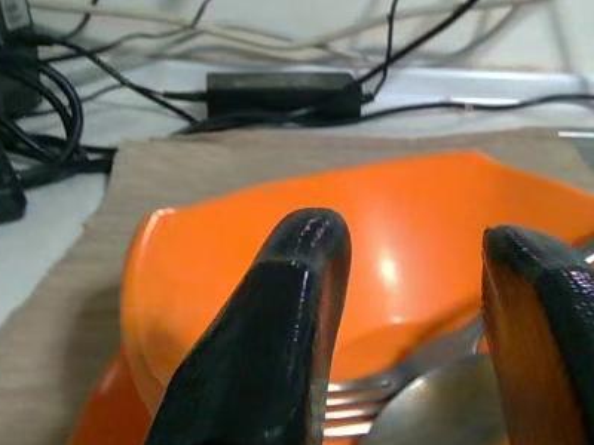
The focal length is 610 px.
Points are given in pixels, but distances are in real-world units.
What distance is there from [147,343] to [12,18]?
1.350 ft

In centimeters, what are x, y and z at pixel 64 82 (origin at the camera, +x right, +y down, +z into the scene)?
(-14.6, -8.9, 39.4)

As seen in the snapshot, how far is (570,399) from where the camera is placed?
6.0 centimetres

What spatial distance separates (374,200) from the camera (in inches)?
10.17

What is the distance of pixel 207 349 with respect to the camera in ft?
0.23

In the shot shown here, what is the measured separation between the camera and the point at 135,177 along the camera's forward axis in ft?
1.26

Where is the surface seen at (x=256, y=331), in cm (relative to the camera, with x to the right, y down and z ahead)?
(-0.4, 1.2, 6.8)

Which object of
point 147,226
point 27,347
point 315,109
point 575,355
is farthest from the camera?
point 315,109

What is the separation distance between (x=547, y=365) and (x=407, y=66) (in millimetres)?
519

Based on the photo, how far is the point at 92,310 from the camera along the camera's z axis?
0.27 metres

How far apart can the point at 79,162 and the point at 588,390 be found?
396mm

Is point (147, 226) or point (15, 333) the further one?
point (15, 333)

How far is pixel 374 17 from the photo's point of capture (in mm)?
524

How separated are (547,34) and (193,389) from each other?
573 mm

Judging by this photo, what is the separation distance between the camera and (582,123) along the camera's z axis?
525mm

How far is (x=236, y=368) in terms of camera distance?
6.4 cm

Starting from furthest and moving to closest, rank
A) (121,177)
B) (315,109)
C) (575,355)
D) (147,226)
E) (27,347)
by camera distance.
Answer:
1. (315,109)
2. (121,177)
3. (27,347)
4. (147,226)
5. (575,355)

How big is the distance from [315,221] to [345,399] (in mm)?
123

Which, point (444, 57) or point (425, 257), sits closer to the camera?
point (425, 257)

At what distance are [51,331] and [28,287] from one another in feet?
0.14

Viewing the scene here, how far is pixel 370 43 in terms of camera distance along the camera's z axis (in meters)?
0.53

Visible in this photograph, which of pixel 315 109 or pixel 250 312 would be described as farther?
pixel 315 109

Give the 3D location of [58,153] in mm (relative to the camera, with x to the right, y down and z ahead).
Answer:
(-153, -45, 406)
